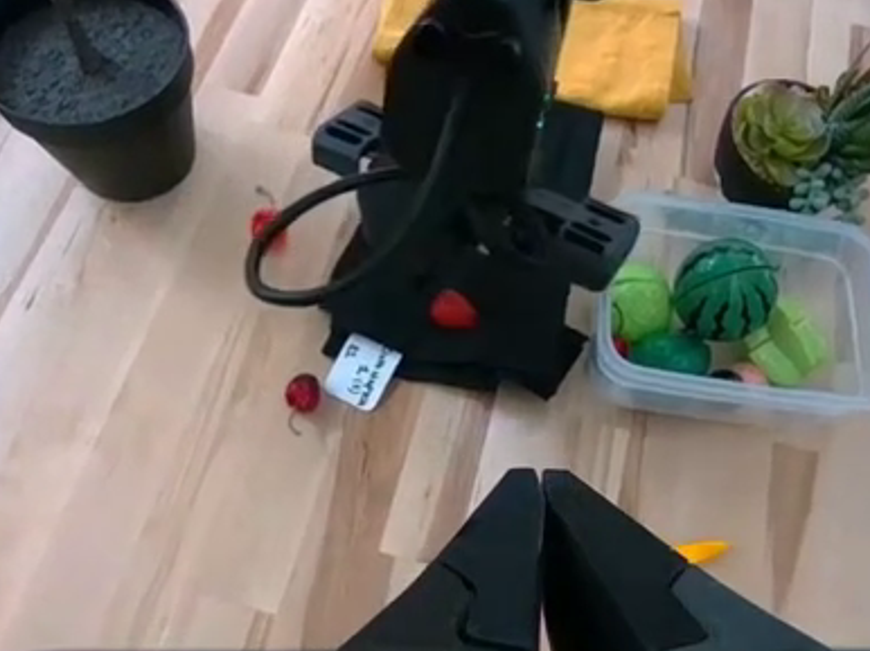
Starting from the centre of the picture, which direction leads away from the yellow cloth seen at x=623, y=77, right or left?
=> left
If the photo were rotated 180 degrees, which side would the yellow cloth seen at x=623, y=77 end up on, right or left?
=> left
